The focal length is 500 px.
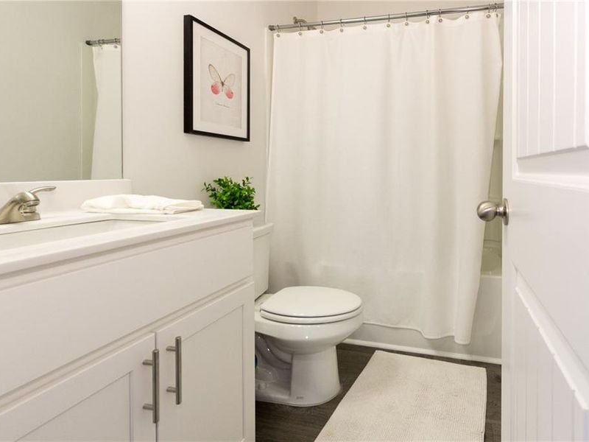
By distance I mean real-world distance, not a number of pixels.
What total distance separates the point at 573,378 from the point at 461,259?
6.90 ft

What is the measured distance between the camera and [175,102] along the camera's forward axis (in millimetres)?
1972

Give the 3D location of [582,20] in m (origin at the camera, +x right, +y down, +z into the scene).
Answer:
(0.28, -0.19, 0.49)

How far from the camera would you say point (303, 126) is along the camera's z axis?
2.80 m

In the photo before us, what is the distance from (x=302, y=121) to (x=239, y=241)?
4.67 feet

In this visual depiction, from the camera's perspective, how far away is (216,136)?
2.24m

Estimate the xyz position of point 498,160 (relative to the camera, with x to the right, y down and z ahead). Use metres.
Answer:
(1.17, -0.34, 2.93)

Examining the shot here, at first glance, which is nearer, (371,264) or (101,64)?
(101,64)

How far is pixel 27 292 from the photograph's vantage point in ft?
2.56

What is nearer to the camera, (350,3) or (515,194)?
(515,194)

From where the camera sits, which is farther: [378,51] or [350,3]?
[350,3]

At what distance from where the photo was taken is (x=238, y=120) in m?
2.45

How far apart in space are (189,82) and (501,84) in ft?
5.03

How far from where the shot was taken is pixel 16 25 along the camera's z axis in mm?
1331

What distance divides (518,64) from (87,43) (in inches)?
50.1

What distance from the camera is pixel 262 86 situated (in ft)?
9.14

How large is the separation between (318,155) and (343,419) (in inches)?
54.9

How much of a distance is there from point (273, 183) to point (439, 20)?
47.0 inches

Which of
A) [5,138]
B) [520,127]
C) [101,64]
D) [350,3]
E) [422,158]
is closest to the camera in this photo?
[520,127]

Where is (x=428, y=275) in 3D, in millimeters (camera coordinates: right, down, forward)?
(695, 284, 2631)

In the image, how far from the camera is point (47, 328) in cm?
82

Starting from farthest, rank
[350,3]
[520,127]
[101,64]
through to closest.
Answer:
[350,3] → [101,64] → [520,127]

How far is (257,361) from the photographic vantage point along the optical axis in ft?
7.55
